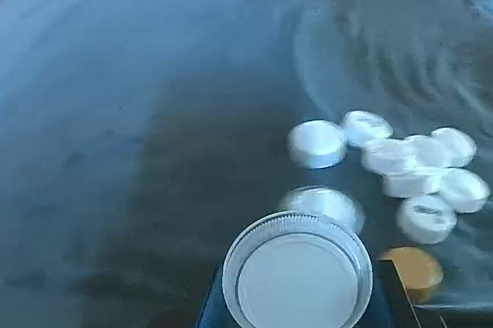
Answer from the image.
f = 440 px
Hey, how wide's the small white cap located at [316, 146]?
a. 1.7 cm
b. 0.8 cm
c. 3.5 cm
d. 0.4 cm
c. 3.5 cm

